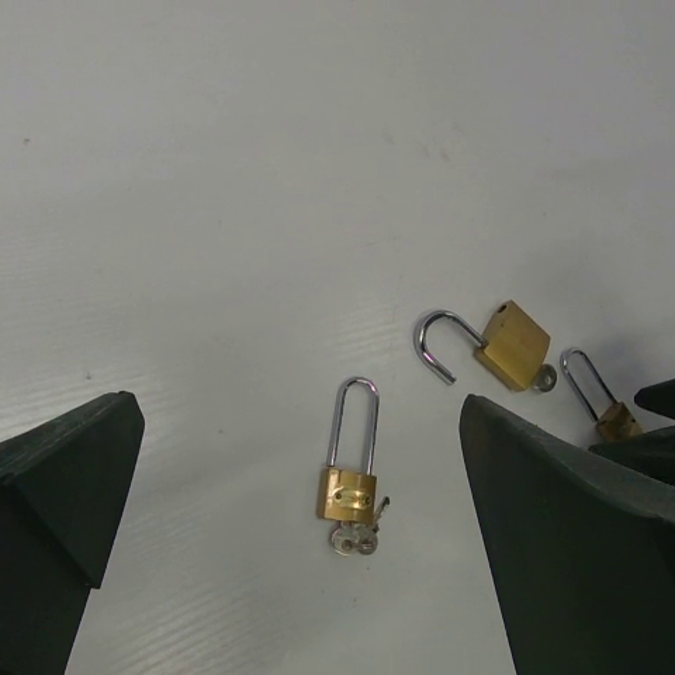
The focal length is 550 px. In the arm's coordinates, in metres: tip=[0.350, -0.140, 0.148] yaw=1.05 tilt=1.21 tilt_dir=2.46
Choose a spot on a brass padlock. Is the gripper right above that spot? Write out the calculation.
Brass padlock: pixel (513, 345)
Spot straight below the gripper: (196, 448)
Error right in the picture ≈ 0.195 m
Error up in the picture ≈ 0.073 m
Picture right, in the arm's axes = (cos(yaw), sin(yaw)) = (cos(1.05), sin(1.05)) = (0.498, 0.867)
Picture up, in the arm's axes = (-sin(yaw), cos(yaw)) = (-0.867, 0.498)
Move = error right * picture right + error up * picture up = 0.195 * (0.498, 0.867) + 0.073 * (-0.867, 0.498) = (0.034, 0.205) m
Goal = tip + move = (0.350, -0.140) + (0.034, 0.205) = (0.384, 0.065) m
Length of the move = sqrt(0.034^2 + 0.205^2) = 0.208 m
Lined up (within 0.02 m)? 0.208 >= 0.02, so no
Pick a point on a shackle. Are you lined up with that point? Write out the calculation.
Shackle: pixel (355, 380)
Spot straight below the gripper: (196, 448)
Error right in the picture ≈ 0.088 m
Error up in the picture ≈ 0.042 m
Picture right, in the arm's axes = (cos(yaw), sin(yaw)) = (cos(1.05), sin(1.05)) = (0.498, 0.867)
Picture up, in the arm's axes = (-sin(yaw), cos(yaw)) = (-0.867, 0.498)
Move = error right * picture right + error up * picture up = 0.088 * (0.498, 0.867) + 0.042 * (-0.867, 0.498) = (0.007, 0.097) m
Goal = tip + move = (0.350, -0.140) + (0.007, 0.097) = (0.357, -0.043) m
Length of the move = sqrt(0.007^2 + 0.097^2) = 0.097 m
Lined up (within 0.02 m)? 0.097 >= 0.02, so no
